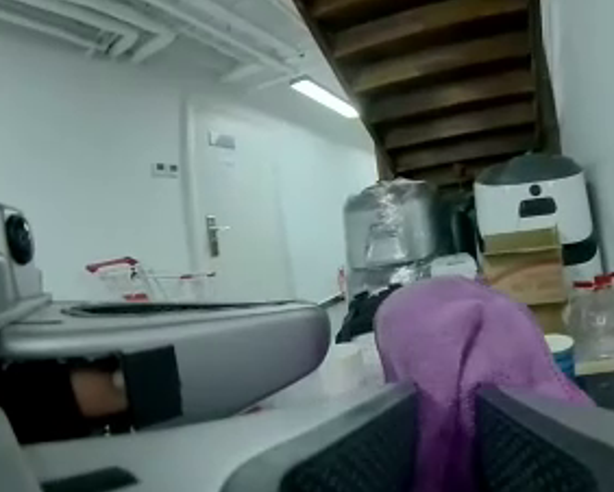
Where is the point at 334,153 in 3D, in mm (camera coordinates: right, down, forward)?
(318, -1222, 4378)

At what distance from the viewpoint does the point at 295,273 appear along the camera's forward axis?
3.58m

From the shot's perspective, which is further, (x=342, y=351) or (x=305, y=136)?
(x=305, y=136)

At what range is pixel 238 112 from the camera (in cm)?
310.3

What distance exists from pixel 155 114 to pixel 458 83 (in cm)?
215.5

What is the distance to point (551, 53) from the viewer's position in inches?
61.08

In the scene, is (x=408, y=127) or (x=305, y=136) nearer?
(x=408, y=127)

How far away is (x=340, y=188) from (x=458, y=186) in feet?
7.44

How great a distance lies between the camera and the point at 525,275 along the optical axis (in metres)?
0.99

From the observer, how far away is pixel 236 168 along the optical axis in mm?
3081

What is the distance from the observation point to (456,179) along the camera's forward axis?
7.417 ft

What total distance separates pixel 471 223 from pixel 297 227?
2012 mm

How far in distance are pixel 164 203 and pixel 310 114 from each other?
2.23 m

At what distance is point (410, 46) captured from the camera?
1.72 m

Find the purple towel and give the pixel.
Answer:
[456,331]

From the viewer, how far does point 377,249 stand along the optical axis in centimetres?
161.3

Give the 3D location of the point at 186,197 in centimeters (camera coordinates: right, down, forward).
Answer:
(-92.8, -35.6, 265.9)

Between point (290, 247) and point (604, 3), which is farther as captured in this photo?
point (290, 247)
